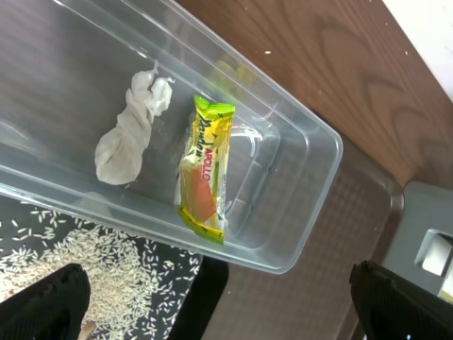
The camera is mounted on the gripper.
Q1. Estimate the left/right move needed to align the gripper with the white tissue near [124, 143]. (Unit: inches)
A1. 2.9 inches to the left

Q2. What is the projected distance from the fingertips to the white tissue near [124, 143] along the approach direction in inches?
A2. 6.3 inches

